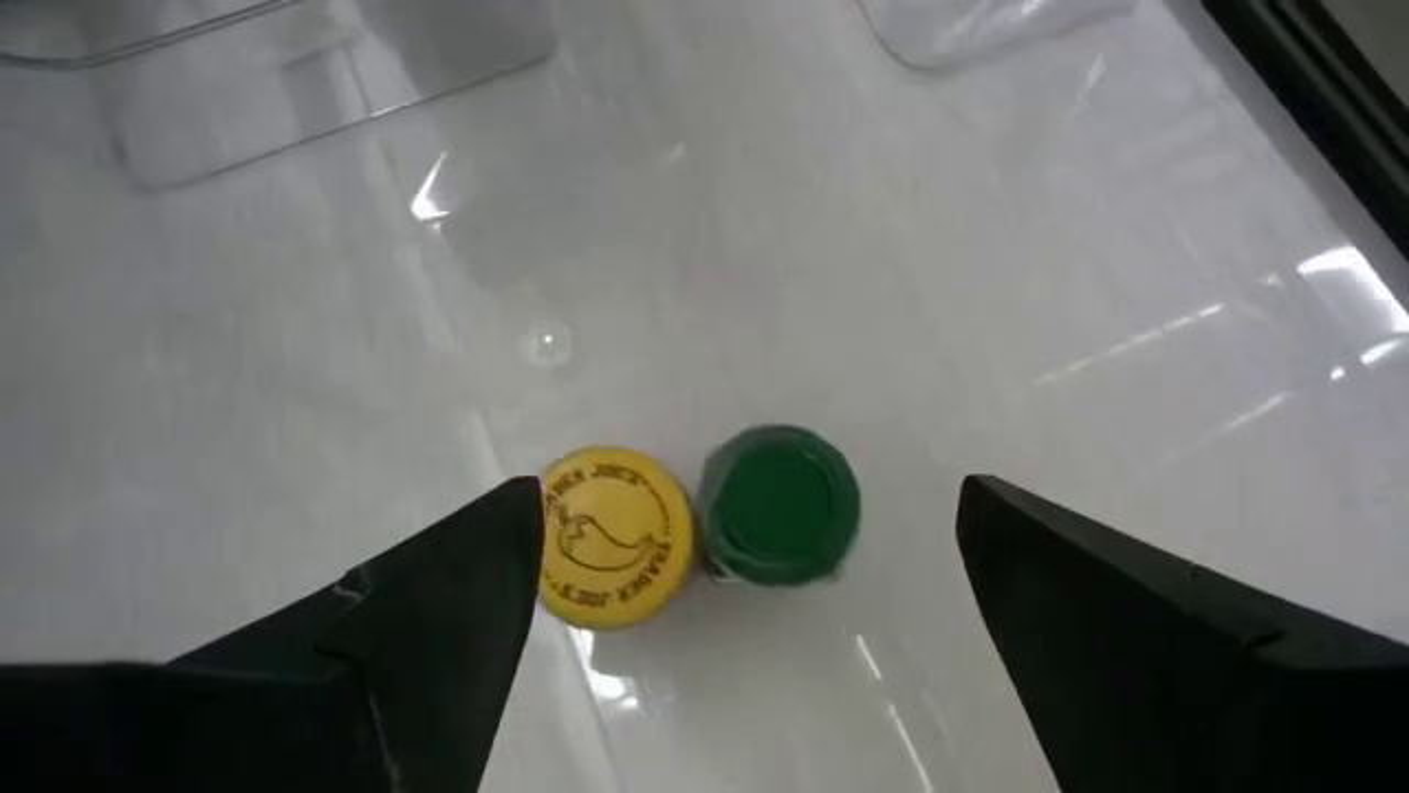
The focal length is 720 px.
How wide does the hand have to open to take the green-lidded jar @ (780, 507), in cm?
4.6 cm
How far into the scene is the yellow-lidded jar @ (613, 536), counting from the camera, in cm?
19.4 cm
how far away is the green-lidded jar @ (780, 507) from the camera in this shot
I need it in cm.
19.6 cm
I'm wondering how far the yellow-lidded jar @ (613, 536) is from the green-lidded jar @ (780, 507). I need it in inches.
1.8 in
